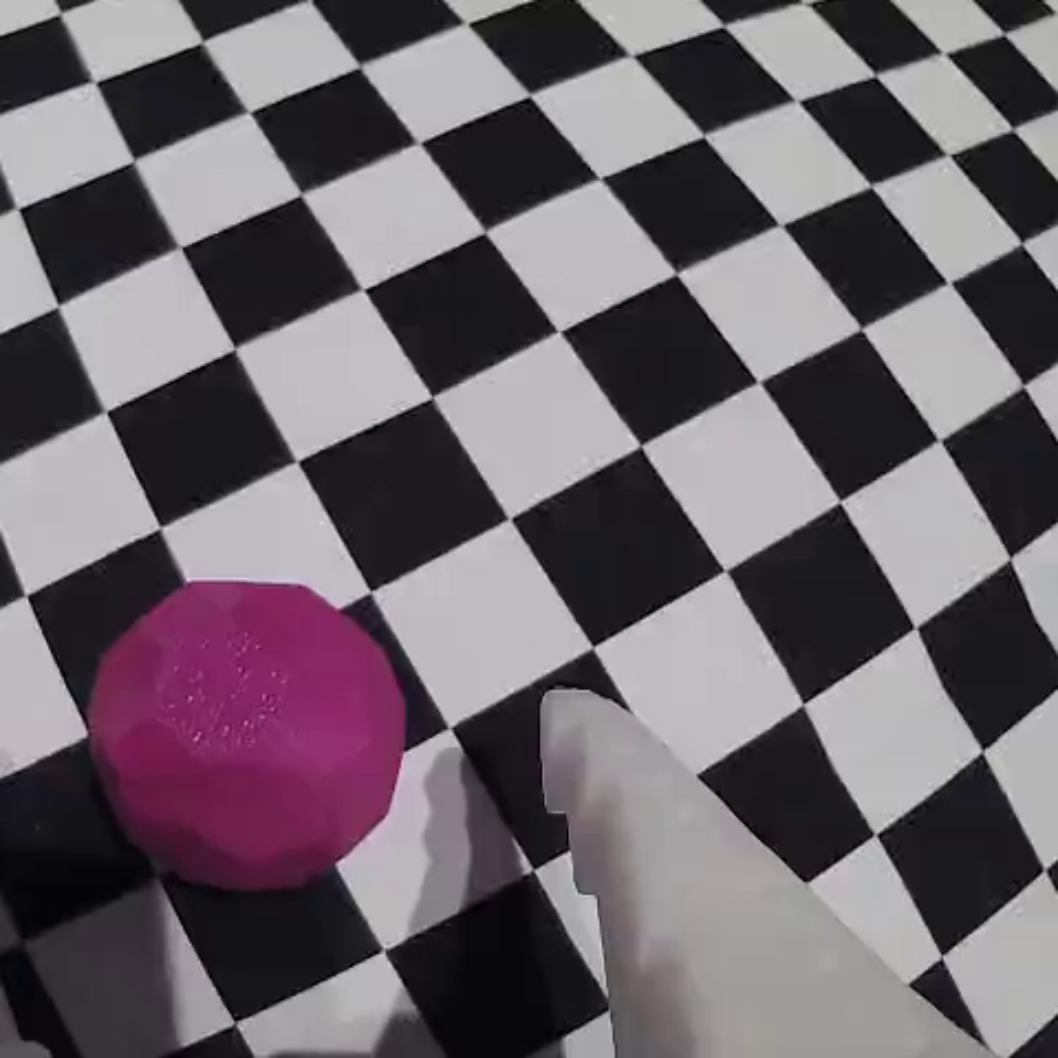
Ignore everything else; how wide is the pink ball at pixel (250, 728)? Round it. About 3 centimeters.
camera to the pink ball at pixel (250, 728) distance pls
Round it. Roughly 11 centimeters.
